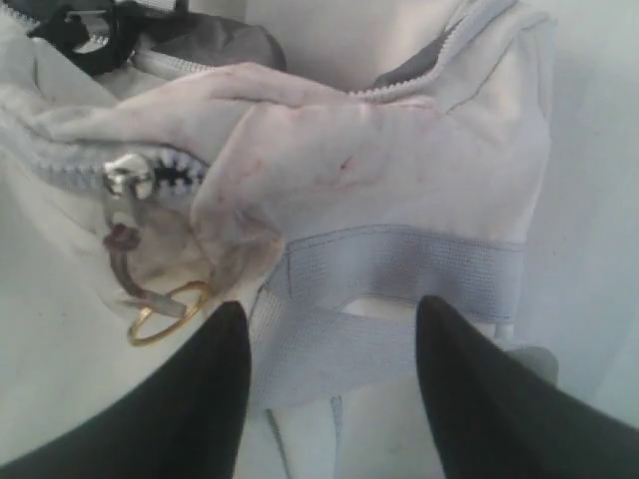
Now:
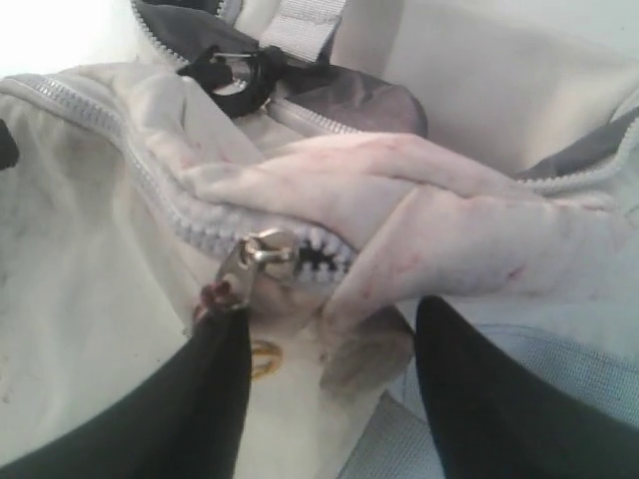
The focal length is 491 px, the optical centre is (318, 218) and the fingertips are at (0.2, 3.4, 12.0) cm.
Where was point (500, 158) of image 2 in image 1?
[355, 82]
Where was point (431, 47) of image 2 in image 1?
out of view
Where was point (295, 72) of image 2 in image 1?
[155, 23]
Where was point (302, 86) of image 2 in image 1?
[164, 36]
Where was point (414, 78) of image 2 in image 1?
[271, 17]
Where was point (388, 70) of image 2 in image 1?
[247, 13]
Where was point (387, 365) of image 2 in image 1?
[262, 263]
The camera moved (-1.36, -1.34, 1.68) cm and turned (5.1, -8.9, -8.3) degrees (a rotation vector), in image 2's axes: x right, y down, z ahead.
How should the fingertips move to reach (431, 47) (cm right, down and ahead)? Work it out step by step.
Match in image 1: out of view, so can't triangulate
Depth by eye ≈ 24.1 cm
Right of the camera = (x - centre x) · depth / focal length = (431 - 318) · 24.1 / 491 = 5.5 cm
Down from the camera = (y - centre y) · depth / focal length = (47 - 218) · 24.1 / 491 = -8.4 cm
Offset = (right, down, depth) - fingertips = (5.5, -8.4, 24.1) - (0.2, 3.4, 12.0) = (5.3, -11.8, 12.1) cm
Between the fingers? no
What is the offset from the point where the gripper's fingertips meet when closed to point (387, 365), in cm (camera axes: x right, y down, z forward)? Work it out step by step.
Match in image 1: (262, 263)
Lens distortion: small
Corrected for the turn = (262, 263) rotated by (-5.1, 8.9, 8.3) degrees = (329, 304)
Shift in y = 304 - 365 = -61 px
Pixels from centre = 304 - 218 = 86 px
Depth = (focal length · move down - pixels from centre · move ahead) / shift = (491 · (-1.34) - 86 · 1.68) / (-61) = (-657.94 - 144.48) / (-61) = -802.42 / (-61) = 13.2 cm
Right of the camera = (x - centre x) · depth / focal length = (387 - 318) · 13.2 / 491 = 1.9 cm
Down from the camera = (y - centre y) · depth / focal length = (365 - 218) · 13.2 / 491 = 4.0 cm
Offset = (right, down, depth) - fingertips = (1.9, 4.0, 13.2) - (0.2, 3.4, 12.0) = (1.7, 0.6, 1.2) cm
Between the fingers? maybe
